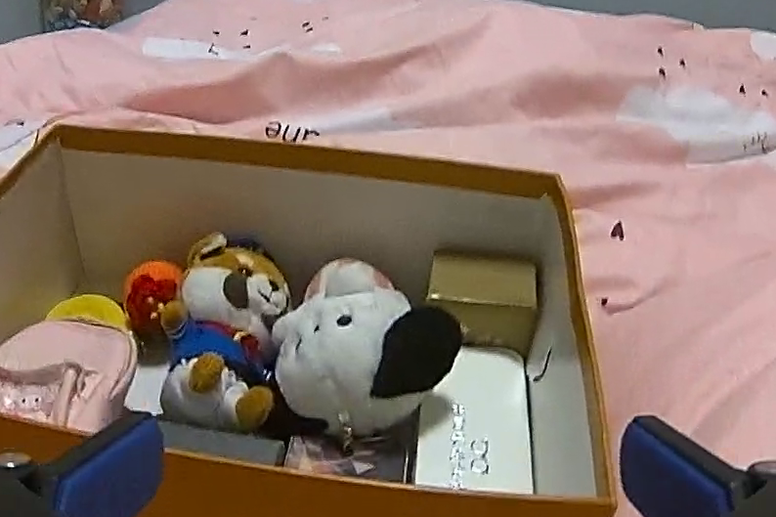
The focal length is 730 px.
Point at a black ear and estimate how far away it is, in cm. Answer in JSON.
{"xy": [416, 354], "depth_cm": 32.6}
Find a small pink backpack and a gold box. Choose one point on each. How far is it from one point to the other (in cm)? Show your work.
Small pink backpack: at (56, 380), depth ≈ 29.9 cm
Gold box: at (486, 297), depth ≈ 37.7 cm
Gap in the image plane ≈ 20.1 cm
Depth gap = 37.7 - 29.9 = 7.8 cm
Straight-line distance = √(gap in the image plane² + depth gap²) = √(20.1² + 7.8²) = 21.6 cm
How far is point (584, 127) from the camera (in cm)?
60.9
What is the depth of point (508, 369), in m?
0.380
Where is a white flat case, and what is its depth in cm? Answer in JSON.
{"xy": [486, 429], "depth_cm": 34.7}
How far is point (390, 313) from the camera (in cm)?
34.2
